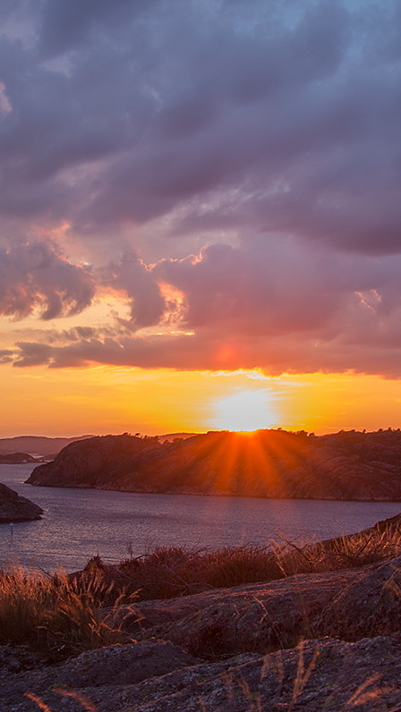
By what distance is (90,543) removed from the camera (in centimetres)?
6607

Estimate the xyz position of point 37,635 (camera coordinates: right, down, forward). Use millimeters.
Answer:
(-1750, 3019, 7585)

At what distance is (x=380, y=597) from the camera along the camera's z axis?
18.3ft

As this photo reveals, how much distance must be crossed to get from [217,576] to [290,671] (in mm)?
7374

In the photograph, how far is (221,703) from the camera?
13.4 feet

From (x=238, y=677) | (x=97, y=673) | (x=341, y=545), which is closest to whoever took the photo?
(x=238, y=677)

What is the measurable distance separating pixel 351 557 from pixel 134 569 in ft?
15.0

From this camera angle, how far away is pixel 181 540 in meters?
64.1

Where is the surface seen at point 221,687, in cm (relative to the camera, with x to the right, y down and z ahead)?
(14, 209, 441)

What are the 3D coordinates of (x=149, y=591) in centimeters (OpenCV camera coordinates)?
(-81, 385, 1135)

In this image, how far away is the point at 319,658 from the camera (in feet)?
14.8

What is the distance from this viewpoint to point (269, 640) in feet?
19.7

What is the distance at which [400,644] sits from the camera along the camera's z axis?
4.56 m

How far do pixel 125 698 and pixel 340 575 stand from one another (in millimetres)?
3696

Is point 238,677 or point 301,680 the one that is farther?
point 238,677

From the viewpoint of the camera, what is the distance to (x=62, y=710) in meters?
4.85

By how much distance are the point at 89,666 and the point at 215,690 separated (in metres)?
1.82

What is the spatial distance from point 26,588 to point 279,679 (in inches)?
221

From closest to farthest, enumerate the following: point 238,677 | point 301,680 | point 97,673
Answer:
point 301,680
point 238,677
point 97,673

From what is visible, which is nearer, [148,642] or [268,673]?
[268,673]

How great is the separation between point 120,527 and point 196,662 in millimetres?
76846

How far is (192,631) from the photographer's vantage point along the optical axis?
6592mm

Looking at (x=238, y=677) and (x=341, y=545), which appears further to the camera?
(x=341, y=545)
